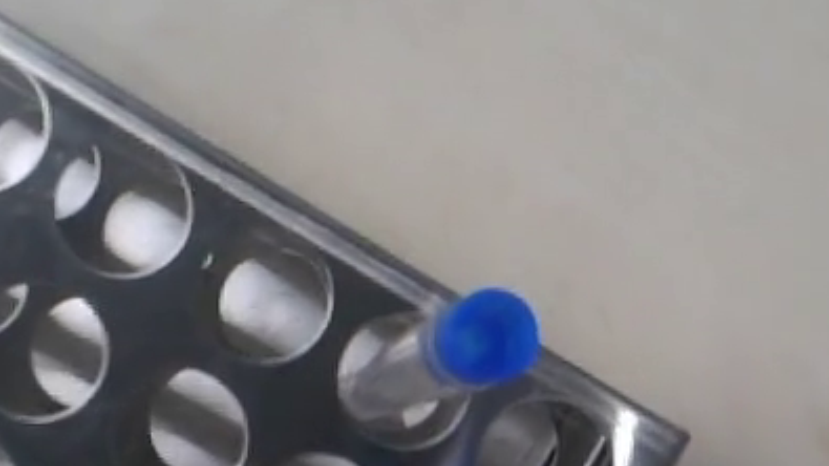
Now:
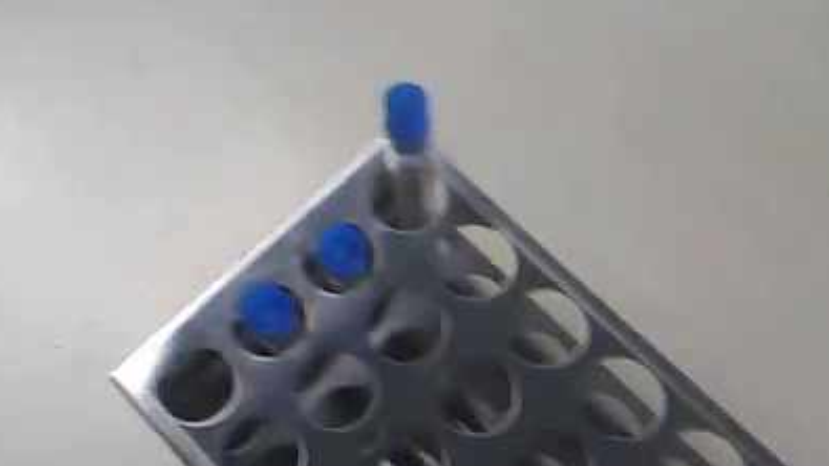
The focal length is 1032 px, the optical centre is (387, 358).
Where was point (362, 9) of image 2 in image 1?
out of view
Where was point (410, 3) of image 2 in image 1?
out of view
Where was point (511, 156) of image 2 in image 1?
out of view
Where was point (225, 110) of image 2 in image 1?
out of view
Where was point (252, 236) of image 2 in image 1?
out of view
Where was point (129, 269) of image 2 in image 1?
out of view
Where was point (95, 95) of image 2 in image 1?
out of view
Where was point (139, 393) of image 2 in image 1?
out of view
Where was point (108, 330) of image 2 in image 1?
out of view
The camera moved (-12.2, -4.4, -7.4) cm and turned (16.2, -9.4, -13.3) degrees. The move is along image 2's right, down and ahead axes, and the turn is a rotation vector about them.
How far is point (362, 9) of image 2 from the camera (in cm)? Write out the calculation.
Same point in image 1: out of view, so can't triangulate
Estimated depth ≈ 40.0 cm
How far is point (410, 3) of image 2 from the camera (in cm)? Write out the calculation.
Same point in image 1: out of view, so can't triangulate
Estimated depth ≈ 39.9 cm
